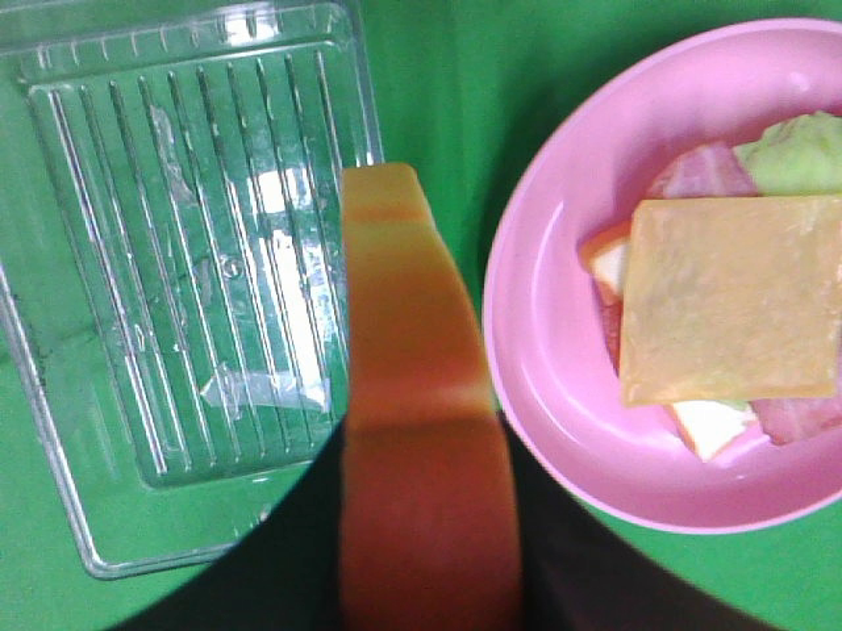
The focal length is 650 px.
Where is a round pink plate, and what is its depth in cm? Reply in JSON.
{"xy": [729, 82], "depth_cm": 25.5}
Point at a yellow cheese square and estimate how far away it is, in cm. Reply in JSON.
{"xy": [732, 292], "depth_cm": 25.3}
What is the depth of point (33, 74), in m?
0.239
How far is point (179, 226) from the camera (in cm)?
26.5
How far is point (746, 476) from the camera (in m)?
0.298
